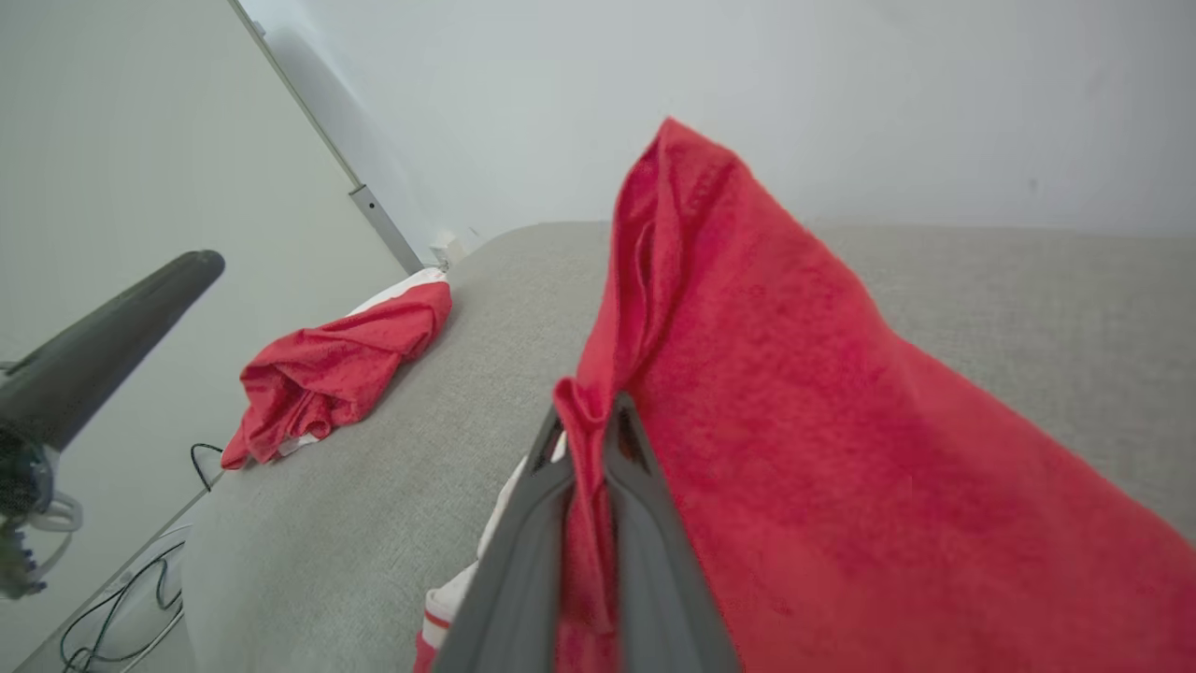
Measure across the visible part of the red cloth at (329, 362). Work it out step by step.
Actual size ~ 8.1 cm
Edges: (315, 328), (353, 422)
Size in pixels = sqrt((353 - 315)**2 + (422 - 328)**2) = 101 px
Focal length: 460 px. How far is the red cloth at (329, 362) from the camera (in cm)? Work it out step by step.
Distance from the camera = focal length * actual size / size in pixels = 460 * 8.1 / 101 = 36.9 cm
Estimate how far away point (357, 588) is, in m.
0.245
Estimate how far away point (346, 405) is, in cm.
35.7
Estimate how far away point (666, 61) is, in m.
0.565
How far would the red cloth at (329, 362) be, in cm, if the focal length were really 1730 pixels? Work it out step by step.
Distance from the camera = focal length * actual size / size in pixels = 1730 * 8.1 / 101 = 138.7 cm
